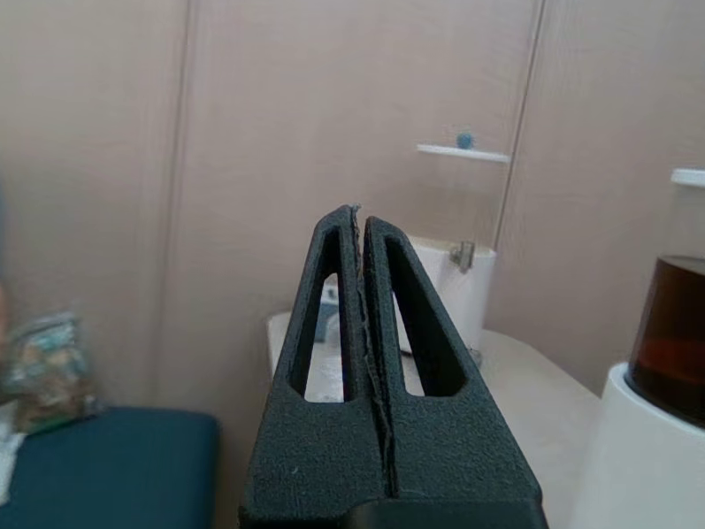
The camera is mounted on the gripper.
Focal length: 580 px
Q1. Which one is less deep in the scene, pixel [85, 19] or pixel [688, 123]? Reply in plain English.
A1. Going with pixel [85, 19].

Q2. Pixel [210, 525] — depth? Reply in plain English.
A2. The camera is 1.11 meters from pixel [210, 525].

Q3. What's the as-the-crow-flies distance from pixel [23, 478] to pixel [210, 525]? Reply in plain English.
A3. ~0.37 meters

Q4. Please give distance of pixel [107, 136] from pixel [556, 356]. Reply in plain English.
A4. Approximately 1.22 meters.

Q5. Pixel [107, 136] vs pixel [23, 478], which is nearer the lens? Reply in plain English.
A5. Pixel [23, 478] is closer.

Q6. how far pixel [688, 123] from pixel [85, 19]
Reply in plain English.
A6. ~1.40 meters

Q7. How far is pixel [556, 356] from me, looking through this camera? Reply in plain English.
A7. About 1.53 meters from the camera.

